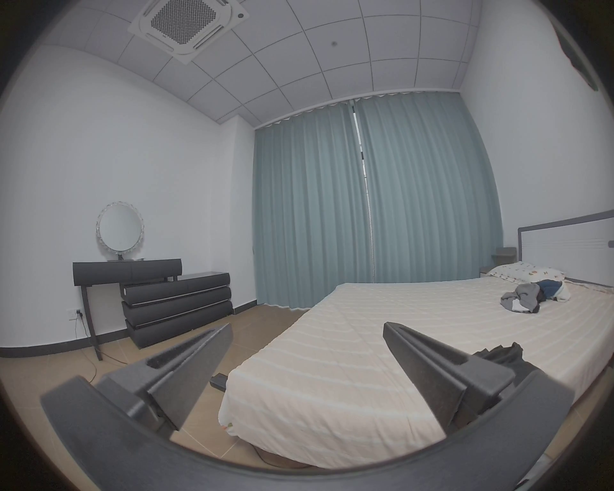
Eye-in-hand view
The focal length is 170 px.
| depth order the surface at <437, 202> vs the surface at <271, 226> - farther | the surface at <271, 226> |
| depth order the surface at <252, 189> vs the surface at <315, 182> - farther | the surface at <252, 189> |
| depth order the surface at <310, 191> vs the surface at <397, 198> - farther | the surface at <310, 191> |
